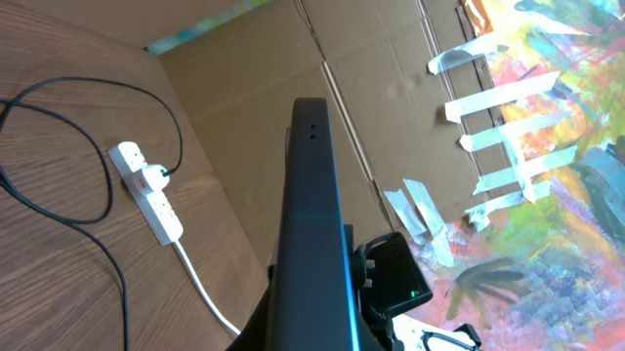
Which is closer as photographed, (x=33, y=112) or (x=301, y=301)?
(x=301, y=301)

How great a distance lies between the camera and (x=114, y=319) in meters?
0.444

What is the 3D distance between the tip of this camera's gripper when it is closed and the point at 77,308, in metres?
0.449

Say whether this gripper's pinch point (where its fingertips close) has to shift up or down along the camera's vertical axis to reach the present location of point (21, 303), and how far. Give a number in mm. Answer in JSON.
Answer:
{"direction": "down", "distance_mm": 107}

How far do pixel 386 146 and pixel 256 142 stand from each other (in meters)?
0.396

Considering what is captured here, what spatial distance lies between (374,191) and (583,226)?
26.75 inches

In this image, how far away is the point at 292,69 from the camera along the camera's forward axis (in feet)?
3.038

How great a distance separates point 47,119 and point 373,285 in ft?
1.722

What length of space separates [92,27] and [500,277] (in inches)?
51.92

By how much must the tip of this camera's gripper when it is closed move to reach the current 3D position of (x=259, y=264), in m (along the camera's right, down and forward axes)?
(-0.176, 0.255, 0.937)

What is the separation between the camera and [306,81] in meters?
0.931

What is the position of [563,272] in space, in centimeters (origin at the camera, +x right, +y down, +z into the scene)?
(82.2, 31.7, 103.1)

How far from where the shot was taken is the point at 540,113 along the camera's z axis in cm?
93.2

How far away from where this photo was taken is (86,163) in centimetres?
51.0

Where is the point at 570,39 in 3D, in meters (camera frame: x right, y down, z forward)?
(0.727, -0.387, 0.888)

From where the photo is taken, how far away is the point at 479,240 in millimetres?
1016

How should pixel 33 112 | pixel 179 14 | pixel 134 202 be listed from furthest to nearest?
pixel 179 14
pixel 134 202
pixel 33 112

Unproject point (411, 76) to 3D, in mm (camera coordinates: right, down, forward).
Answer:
(284, -289, 917)

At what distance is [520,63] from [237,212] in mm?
953

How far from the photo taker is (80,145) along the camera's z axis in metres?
0.514

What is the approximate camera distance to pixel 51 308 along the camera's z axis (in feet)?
1.218

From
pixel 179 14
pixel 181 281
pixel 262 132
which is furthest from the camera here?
pixel 262 132

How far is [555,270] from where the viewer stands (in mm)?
1030

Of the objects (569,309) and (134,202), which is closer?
(134,202)

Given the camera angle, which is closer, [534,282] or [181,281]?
[181,281]

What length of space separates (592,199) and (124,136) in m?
1.306

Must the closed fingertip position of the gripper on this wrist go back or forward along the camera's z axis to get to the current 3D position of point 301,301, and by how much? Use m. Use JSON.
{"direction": "back", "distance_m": 0.035}
